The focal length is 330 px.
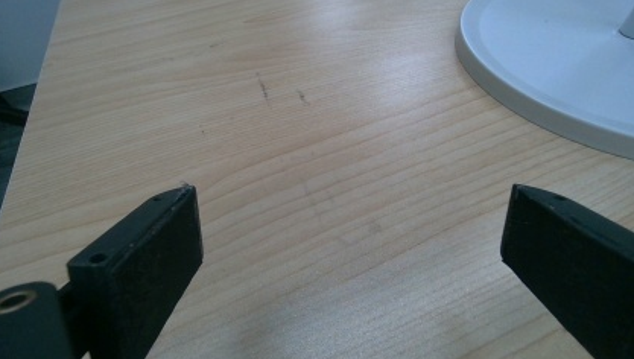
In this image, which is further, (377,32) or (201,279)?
(377,32)

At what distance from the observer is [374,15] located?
0.881 feet

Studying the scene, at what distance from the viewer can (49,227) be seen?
0.161m

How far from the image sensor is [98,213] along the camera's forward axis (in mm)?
164

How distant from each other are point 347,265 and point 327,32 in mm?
192

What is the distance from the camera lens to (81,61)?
10.16 inches

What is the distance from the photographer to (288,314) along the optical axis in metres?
0.127

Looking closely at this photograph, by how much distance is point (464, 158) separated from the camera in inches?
6.64

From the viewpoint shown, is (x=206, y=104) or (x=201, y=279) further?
(x=206, y=104)

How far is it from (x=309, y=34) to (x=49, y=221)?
209mm

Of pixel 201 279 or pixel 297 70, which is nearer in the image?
pixel 201 279

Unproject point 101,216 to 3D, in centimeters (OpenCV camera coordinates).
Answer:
(-10.8, 1.9, 16.2)

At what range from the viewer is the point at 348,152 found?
177mm

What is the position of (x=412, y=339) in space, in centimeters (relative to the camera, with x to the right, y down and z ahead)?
(3.4, 5.8, 11.8)

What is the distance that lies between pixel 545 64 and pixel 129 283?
0.769 ft

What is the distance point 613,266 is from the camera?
6.1 cm

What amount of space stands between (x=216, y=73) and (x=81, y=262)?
19.6 cm

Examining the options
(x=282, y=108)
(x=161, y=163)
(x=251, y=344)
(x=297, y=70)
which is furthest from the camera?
(x=297, y=70)

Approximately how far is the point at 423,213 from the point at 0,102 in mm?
1380

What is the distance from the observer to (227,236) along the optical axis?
0.493 feet

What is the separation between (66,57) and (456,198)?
1.017ft

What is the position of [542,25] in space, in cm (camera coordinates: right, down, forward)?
(15.2, -10.4, 22.2)

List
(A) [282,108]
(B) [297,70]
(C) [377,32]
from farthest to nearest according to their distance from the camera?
(C) [377,32]
(B) [297,70]
(A) [282,108]
